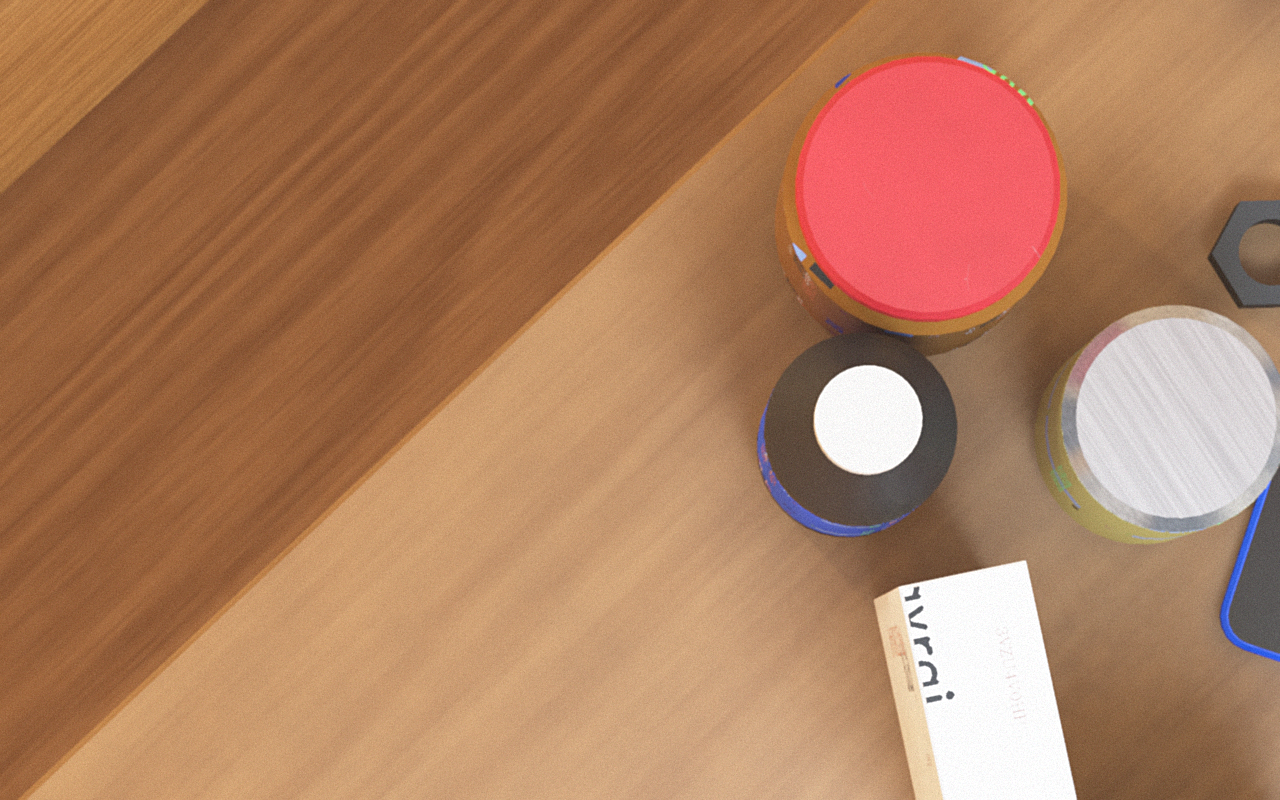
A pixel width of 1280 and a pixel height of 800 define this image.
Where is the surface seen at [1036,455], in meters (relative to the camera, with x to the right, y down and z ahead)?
(0.123, 0.017, 1.789)

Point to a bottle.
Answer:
(856,435)

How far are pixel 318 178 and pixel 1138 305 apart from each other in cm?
91.9

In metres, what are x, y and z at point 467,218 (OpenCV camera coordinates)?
(-0.079, -0.084, 2.660)

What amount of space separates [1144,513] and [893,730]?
15.3cm

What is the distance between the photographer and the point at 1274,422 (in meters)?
1.673

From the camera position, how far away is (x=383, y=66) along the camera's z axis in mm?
2664

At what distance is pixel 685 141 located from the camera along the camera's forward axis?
8.735ft

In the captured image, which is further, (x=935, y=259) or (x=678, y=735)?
(x=678, y=735)

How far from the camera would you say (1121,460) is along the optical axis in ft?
5.487

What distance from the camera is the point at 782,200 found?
1698 millimetres

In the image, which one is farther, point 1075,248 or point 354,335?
point 354,335

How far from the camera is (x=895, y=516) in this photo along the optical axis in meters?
1.673

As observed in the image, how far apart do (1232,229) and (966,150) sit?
146 millimetres

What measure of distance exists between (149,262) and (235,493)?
0.373ft

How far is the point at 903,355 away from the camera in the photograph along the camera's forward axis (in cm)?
166.7

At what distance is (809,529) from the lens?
1.793 m

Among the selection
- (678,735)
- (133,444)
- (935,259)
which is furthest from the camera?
(133,444)
